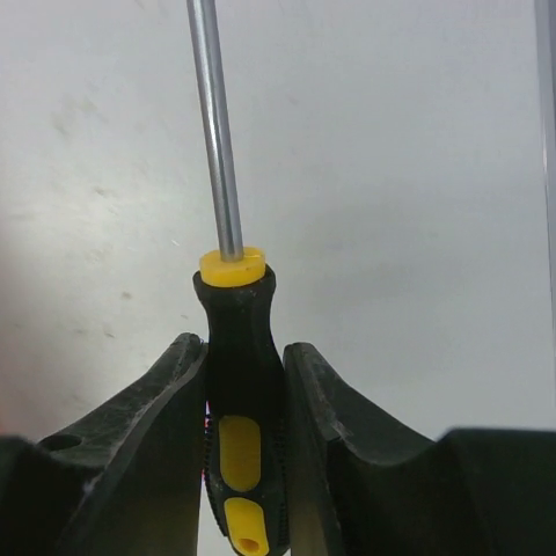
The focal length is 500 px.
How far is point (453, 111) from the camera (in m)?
0.35
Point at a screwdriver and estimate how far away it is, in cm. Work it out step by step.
Pixel: (233, 277)
Edges: (193, 280), (273, 275)
Size in pixels = √((273 - 193)² + (280 - 275)²) = 80 px
Physical size ≈ 2.0 cm
Distance = focal length × physical size / size in pixels = 500 × 2.0 / 80 = 12.5 cm
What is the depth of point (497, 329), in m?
0.38
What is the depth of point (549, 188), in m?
0.37
